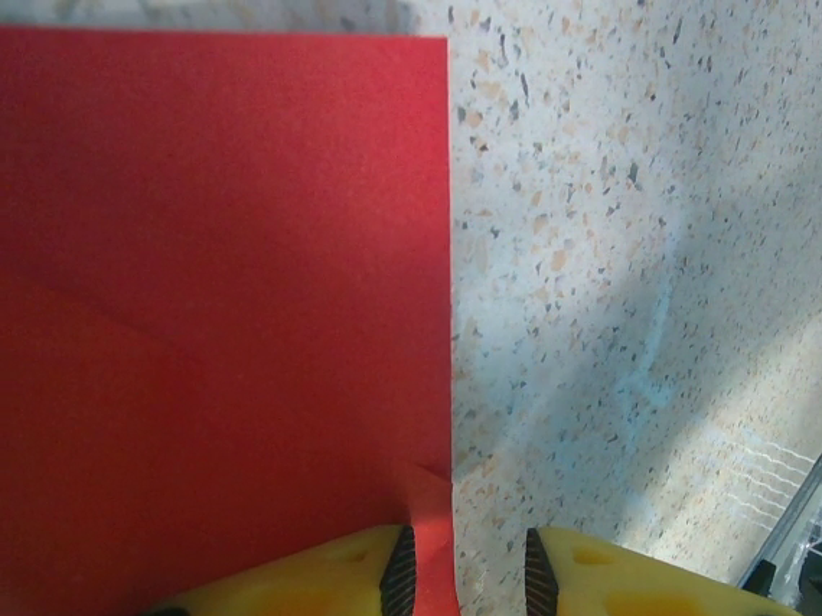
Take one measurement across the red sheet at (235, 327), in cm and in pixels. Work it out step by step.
True size ≈ 6.1 cm
Edge pixels: (235, 36), (235, 572)
Apparent size = 572 - 36 = 536 px
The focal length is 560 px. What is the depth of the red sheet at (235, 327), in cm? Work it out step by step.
Distance from the camera = focal length * true size / apparent size = 560 * 6.1 / 536 = 6.4 cm
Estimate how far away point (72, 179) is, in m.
0.046
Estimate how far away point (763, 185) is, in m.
0.172
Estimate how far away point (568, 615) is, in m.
0.063
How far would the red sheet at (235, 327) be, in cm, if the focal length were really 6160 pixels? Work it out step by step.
Distance from the camera = focal length * true size / apparent size = 6160 * 6.1 / 536 = 70.1 cm
